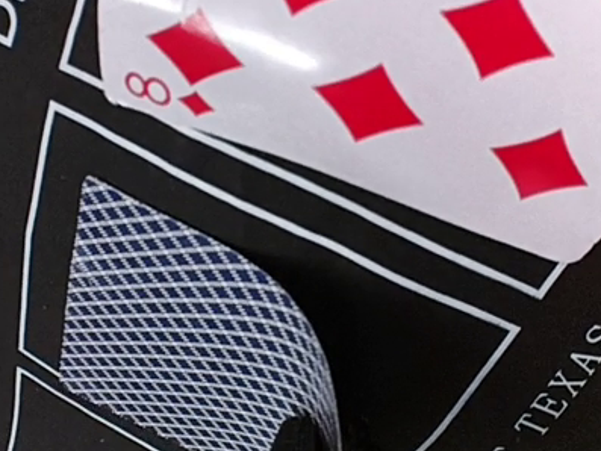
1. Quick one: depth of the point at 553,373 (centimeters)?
approximately 8.5 cm
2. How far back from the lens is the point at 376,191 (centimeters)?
approximately 7.8 cm
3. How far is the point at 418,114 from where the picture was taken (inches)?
approximately 2.7 in
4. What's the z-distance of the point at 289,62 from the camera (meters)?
approximately 0.069 m
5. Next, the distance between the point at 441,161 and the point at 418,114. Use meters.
approximately 0.008 m
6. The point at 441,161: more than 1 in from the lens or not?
yes
